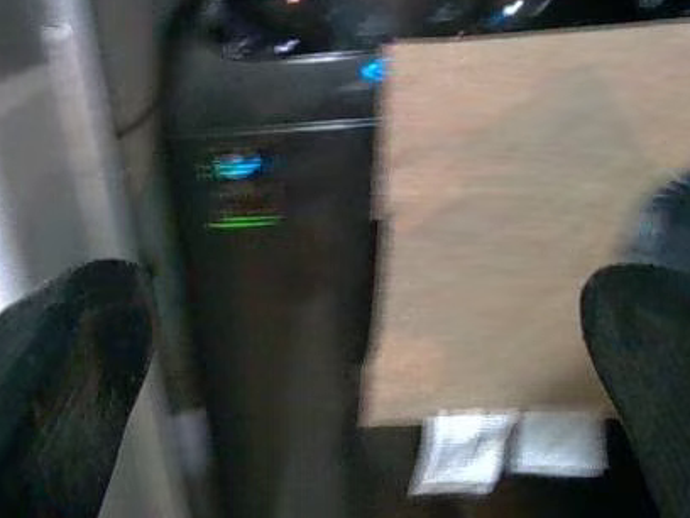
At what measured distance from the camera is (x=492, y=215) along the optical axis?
441 millimetres

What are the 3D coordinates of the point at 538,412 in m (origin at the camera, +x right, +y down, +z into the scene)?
(0.132, 0.105, 0.483)

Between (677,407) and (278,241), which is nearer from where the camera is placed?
(677,407)

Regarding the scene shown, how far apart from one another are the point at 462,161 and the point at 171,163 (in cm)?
18.4

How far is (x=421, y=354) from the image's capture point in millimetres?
464

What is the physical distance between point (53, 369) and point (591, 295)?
74 mm

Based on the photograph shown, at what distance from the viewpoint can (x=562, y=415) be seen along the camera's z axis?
48.8cm

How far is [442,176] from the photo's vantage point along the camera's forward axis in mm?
428

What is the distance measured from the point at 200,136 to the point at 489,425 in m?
0.28

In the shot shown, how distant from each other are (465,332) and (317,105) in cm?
17.8

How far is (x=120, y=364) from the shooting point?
0.09 m

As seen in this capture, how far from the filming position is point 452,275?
0.45 meters

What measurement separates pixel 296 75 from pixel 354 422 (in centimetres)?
25.6

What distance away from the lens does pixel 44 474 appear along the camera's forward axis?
68mm

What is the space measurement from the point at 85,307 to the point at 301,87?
0.36 m

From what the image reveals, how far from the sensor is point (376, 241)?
451 mm

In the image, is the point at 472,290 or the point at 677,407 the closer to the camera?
the point at 677,407

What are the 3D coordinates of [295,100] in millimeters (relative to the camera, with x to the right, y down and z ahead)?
(-31, -98, 424)

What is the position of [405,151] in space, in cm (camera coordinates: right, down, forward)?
(3.6, -6.6, 42.0)

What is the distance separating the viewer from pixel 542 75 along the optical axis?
0.42m
